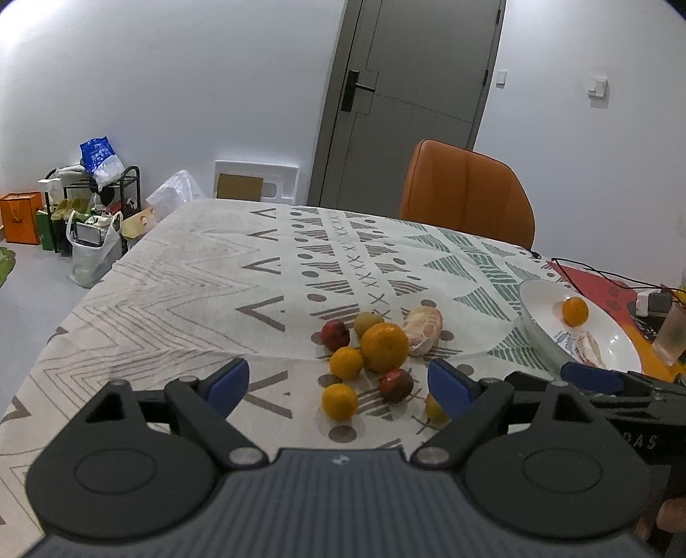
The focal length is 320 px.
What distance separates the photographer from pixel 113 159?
51.99 inches

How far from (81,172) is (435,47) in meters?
2.060

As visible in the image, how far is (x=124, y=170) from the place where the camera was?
1383 millimetres

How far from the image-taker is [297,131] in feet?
4.958

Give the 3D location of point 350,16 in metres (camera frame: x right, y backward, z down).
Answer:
(0.049, -1.186, -1.369)

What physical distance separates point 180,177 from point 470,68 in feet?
5.527

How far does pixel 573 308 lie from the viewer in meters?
0.348

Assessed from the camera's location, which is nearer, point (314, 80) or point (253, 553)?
point (253, 553)

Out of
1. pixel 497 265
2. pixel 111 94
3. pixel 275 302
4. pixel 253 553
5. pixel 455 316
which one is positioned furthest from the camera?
pixel 111 94

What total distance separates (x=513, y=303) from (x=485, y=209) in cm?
56.5

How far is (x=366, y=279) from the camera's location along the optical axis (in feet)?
1.157

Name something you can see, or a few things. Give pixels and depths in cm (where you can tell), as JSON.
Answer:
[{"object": "white plate", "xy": [536, 296], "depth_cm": 36.8}, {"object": "orange chair", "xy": [465, 193], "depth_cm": 83.7}, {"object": "rack", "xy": [130, 174], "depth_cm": 142.3}, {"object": "glass", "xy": [673, 335]}, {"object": "red mat", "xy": [600, 283], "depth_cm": 59.1}]

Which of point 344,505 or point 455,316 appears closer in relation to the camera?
point 344,505

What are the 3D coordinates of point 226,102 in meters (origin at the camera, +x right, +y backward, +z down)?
(-0.587, -1.367, -0.948)

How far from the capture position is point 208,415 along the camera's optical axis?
0.241 feet

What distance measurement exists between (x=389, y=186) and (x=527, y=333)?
154.6cm

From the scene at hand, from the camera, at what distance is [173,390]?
0.084 metres

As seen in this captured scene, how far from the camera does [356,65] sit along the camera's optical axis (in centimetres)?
134.6
